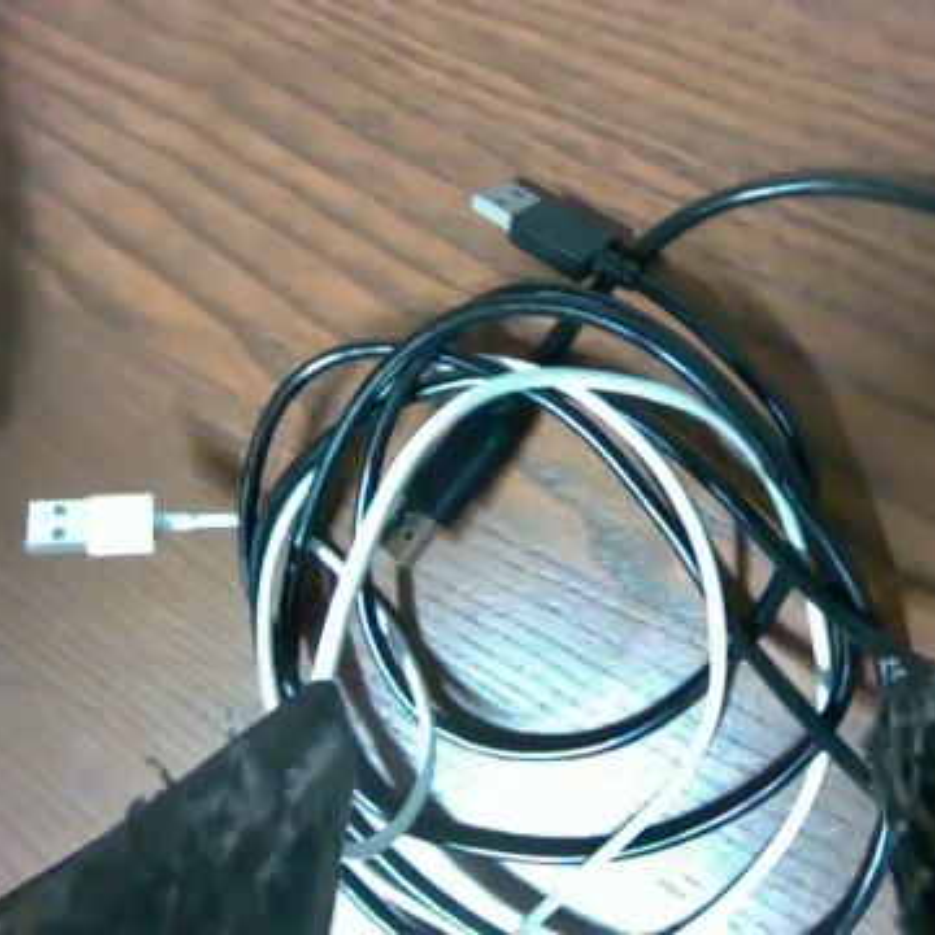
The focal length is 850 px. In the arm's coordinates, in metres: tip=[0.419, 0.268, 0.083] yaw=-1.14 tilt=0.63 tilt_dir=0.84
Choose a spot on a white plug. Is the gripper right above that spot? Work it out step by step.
White plug: pixel (92, 528)
Where the gripper would land: (704, 688)
Gap right in the image: about -0.161 m
Gap up in the image: about 0.033 m
Image right, in the arm's axes = (cos(yaw), sin(yaw)) = (cos(-1.14), sin(-1.14)) = (0.418, -0.909)
Image up, in the arm's axes = (-sin(yaw), cos(yaw)) = (0.909, 0.418)
Move = gap right * image right + gap up * image up = -0.161 * (0.418, -0.909) + 0.033 * (0.909, 0.418) = (-0.037, 0.160) m
Goal = tip + move = (0.419, 0.268) + (-0.037, 0.160) = (0.382, 0.428) m
Length of the move = sqrt((-0.037)^2 + 0.160^2) = 0.164 m
Lined up (within 0.02 m)? 0.164 >= 0.02, so no
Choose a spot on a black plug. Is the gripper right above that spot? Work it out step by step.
Black plug: pixel (528, 219)
Where the gripper would land: (704, 688)
Gap right in the image: about -0.036 m
Gap up in the image: about 0.100 m
Image right, in the arm's axes = (cos(yaw), sin(yaw)) = (cos(-1.14), sin(-1.14)) = (0.418, -0.909)
Image up, in the arm's axes = (-sin(yaw), cos(yaw)) = (0.909, 0.418)
Move = gap right * image right + gap up * image up = -0.036 * (0.418, -0.909) + 0.100 * (0.909, 0.418) = (0.076, 0.075) m
Goal = tip + move = (0.419, 0.268) + (0.076, 0.075) = (0.495, 0.343) m
Length of the move = sqrt(0.076^2 + 0.075^2) = 0.107 m
Lined up (within 0.02 m)? 0.107 >= 0.02, so no
